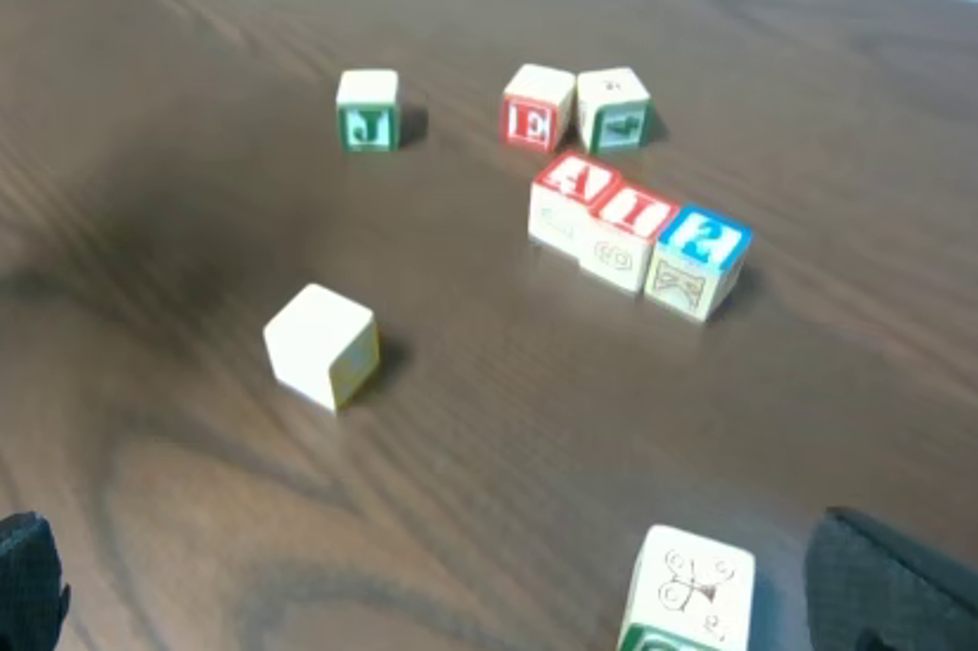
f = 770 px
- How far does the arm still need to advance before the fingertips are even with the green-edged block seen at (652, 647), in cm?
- 8.2 centimeters
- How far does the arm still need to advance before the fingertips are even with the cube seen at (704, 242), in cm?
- 21.6 centimeters
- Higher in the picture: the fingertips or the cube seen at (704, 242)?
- the cube seen at (704, 242)
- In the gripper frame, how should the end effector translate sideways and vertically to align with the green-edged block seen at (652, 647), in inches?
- 2.5 inches to the right, 4.3 inches down
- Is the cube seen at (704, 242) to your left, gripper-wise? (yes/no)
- no
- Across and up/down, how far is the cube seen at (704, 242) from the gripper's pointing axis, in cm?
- 11.1 centimeters to the right, 3.9 centimeters down
